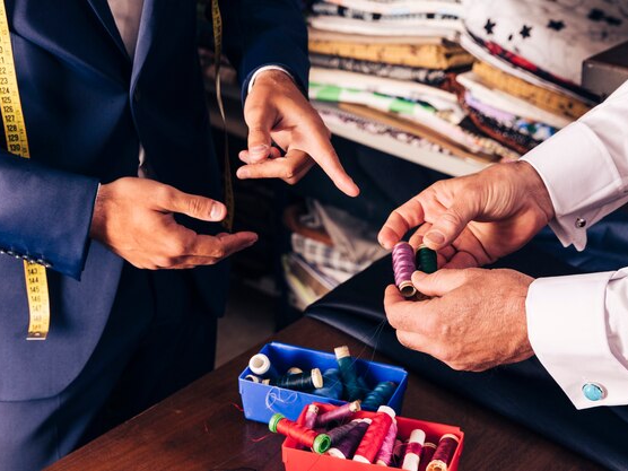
* **the purple thread spool at pixel (404,268) - width:** 21 mm.
* **the blue plastic box at pixel (297,401) max extent:** 152 mm.
* **the white shirt cuff at pixel (578,339) to the purple thread spool at pixel (404,268) straight line:** 177 mm.
* **the purple thread spool at pixel (404,268) depth from viewpoint:** 1146 mm.
* **the white shirt cuff at pixel (578,339) real-world length:** 125 mm.
